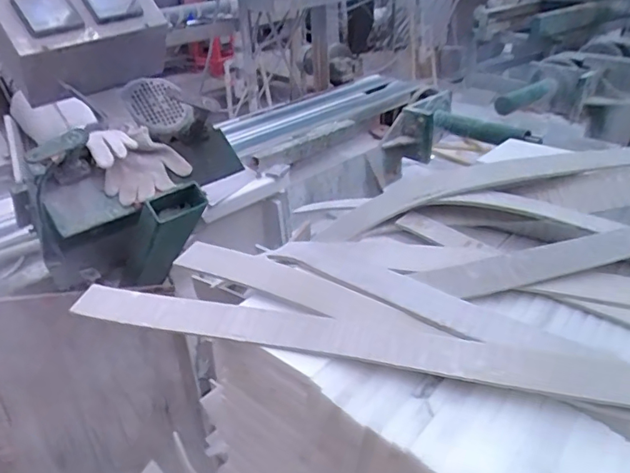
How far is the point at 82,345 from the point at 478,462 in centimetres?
101.8

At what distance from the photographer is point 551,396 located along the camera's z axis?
32.3 centimetres

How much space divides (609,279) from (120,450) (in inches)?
45.20

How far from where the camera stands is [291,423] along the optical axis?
0.398 m

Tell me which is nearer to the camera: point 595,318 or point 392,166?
point 595,318

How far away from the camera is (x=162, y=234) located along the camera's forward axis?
0.977 metres

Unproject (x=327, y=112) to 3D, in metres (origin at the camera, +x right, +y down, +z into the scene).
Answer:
(0.054, -0.549, 2.199)

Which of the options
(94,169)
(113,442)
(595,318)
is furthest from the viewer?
(113,442)

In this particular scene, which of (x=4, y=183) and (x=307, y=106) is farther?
(x=307, y=106)

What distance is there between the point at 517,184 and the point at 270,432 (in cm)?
34.2

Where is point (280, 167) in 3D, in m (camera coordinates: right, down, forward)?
(-0.113, -0.227, 1.650)

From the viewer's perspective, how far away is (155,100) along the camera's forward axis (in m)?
1.042

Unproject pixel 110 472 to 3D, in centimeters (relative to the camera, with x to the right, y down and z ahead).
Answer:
(-49.4, 57.0, 120.4)

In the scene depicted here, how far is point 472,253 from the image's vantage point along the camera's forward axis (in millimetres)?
464

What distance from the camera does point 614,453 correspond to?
0.295 meters

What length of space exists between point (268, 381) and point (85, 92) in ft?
2.299

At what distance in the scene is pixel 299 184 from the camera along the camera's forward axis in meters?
1.856

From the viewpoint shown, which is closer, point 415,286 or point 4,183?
point 415,286

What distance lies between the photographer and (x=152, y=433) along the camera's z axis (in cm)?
115.9

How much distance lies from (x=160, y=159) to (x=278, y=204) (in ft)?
2.460

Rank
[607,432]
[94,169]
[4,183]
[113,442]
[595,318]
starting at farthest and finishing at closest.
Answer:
[4,183] > [113,442] > [94,169] > [595,318] > [607,432]

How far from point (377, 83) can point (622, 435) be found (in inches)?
99.98

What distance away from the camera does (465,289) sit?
0.419m
